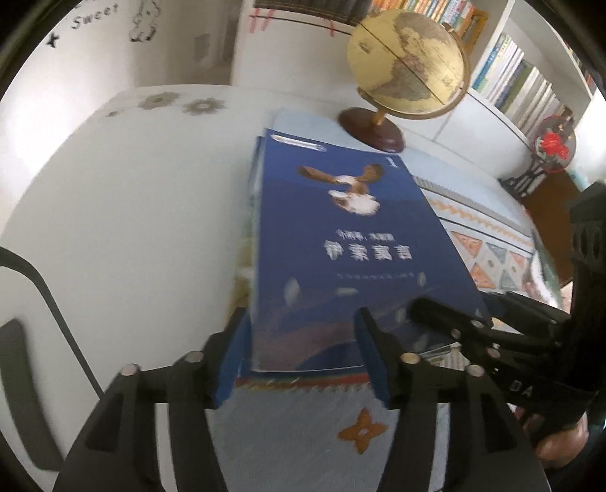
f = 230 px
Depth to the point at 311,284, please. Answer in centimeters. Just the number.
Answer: 13.8
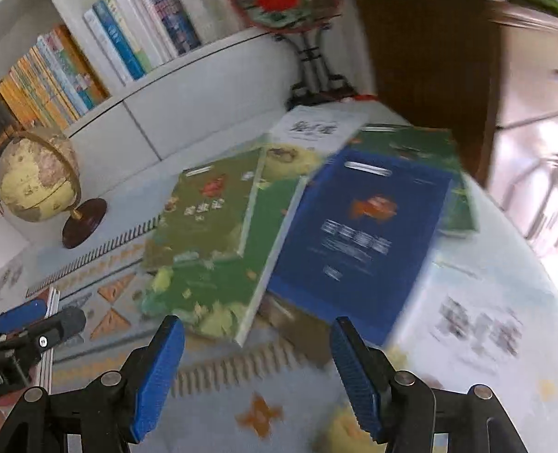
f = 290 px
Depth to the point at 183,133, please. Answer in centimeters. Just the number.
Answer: 57.2
